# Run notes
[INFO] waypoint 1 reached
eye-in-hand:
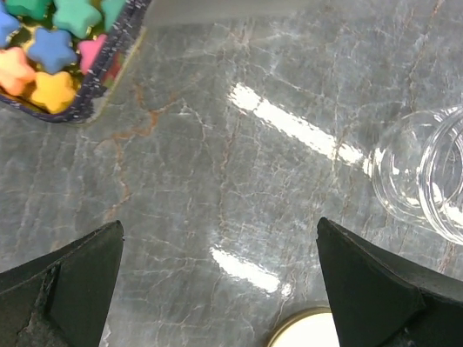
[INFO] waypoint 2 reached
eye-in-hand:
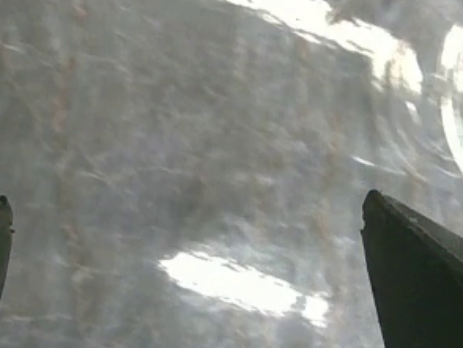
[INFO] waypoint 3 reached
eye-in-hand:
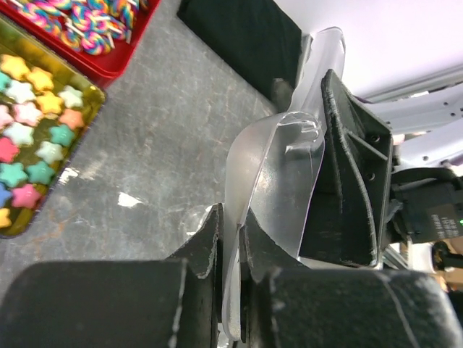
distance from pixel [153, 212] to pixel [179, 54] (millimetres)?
About 249 mm.
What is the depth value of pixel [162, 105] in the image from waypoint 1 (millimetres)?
About 207 mm.
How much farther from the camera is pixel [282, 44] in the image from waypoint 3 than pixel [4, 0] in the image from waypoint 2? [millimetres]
423 mm.
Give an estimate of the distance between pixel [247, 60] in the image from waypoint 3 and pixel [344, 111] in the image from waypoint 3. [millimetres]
About 391 mm.
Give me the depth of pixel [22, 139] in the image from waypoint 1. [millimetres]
About 193 mm.
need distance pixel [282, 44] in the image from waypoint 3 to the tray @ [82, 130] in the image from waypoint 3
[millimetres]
About 461 mm.
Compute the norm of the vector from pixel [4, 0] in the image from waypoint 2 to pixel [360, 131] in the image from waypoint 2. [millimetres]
About 123 mm.
